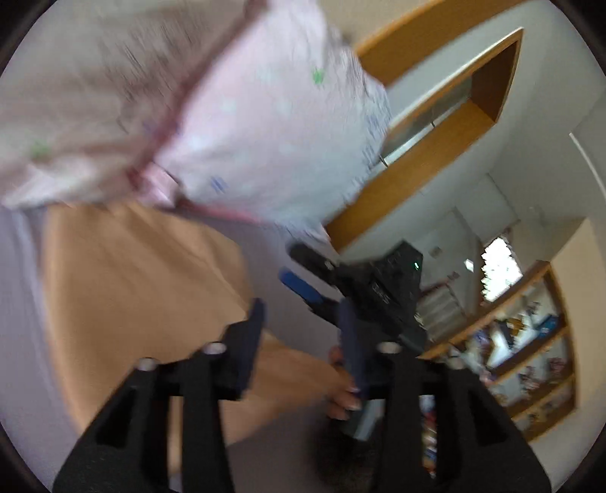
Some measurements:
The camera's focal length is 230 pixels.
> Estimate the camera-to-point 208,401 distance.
Approximately 5.4 cm.
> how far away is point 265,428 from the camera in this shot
Approximately 19.0 cm.
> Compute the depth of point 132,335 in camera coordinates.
Approximately 15.7 cm.
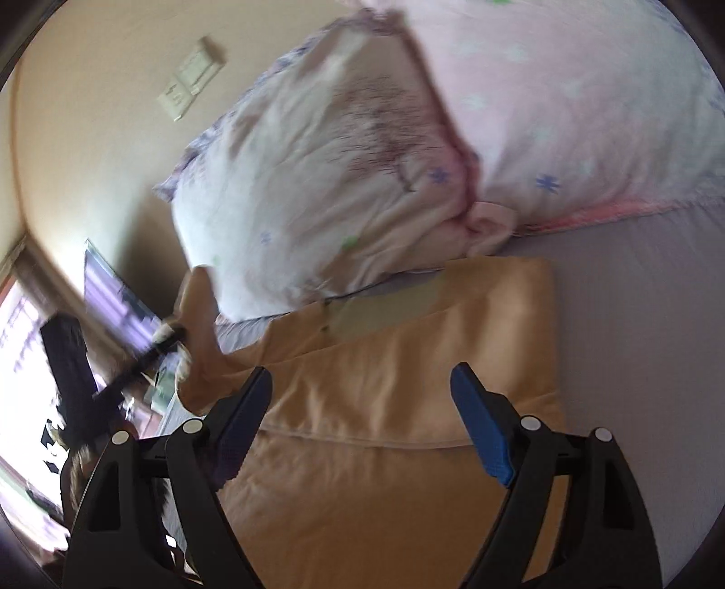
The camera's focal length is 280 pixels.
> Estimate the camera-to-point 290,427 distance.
Approximately 30.0 cm.
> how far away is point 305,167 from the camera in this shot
Approximately 28.7 cm.
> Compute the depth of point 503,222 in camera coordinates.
Approximately 26.7 cm.
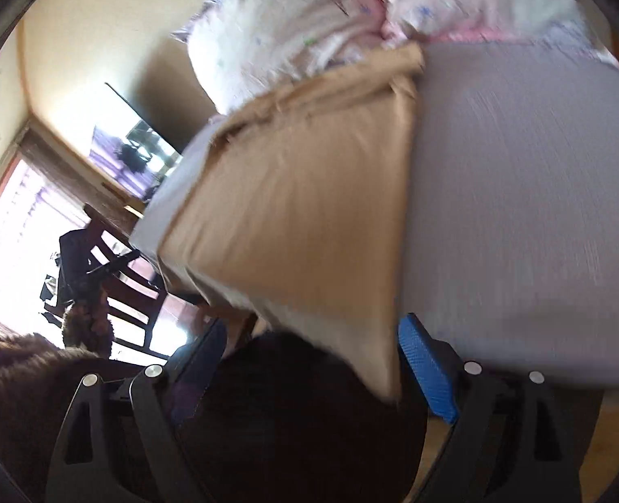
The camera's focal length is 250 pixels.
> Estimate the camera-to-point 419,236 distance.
Approximately 19.5 cm.
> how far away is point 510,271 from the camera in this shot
Approximately 14.2 cm.
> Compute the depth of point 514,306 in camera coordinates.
Approximately 13.2 cm.
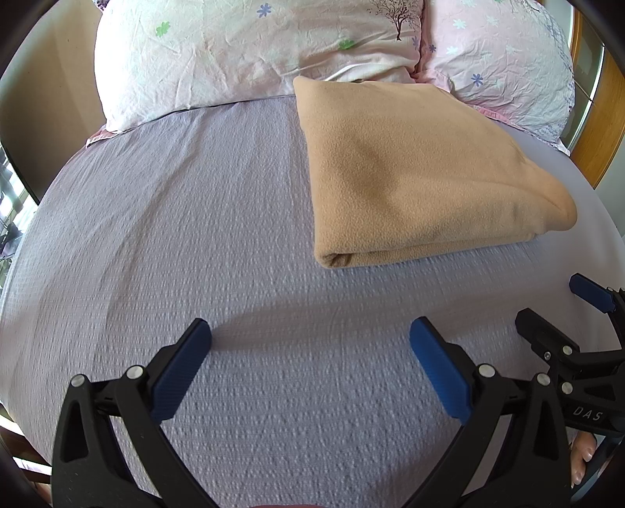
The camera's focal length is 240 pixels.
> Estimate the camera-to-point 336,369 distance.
Approximately 10.2 cm.
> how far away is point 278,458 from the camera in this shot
Approximately 7.6 cm.
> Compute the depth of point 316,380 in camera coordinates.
Approximately 10.0 cm.
